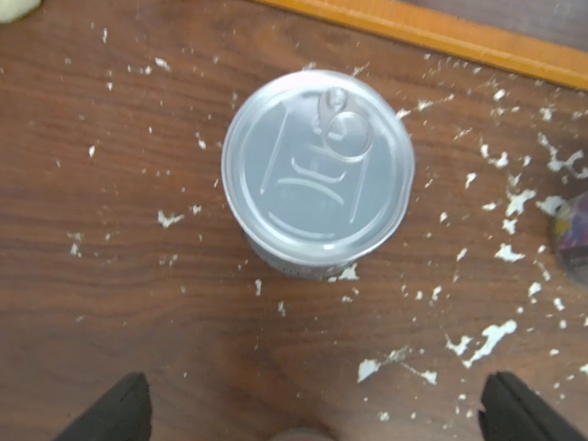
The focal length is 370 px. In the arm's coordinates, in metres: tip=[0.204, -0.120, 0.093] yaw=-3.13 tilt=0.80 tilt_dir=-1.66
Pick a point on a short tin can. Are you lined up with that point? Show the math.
Short tin can: at (317, 160)
Going straight down, the gripper lands at: (291, 356)
Offset right in the image ≈ 0.006 m
Offset up in the image ≈ 0.072 m
Image right, in the arm's axes = (cos(yaw), sin(yaw)) = (cos(-3.13), sin(-3.13)) = (-1.000, -0.012)
Image up, in the arm's axes = (-sin(yaw), cos(yaw)) = (0.012, -1.000)
Move = offset right * image right + offset up * image up = 0.006 * (-1.000, -0.012) + 0.072 * (0.012, -1.000) = (-0.005, -0.072) m
New position = tip + move = (0.204, -0.120) + (-0.005, -0.072) = (0.199, -0.192) m
Distance to move = sqrt((-0.005)^2 + (-0.072)^2) = 0.072 m
Lined up (within 0.02 m)? 0.072 >= 0.02, so no
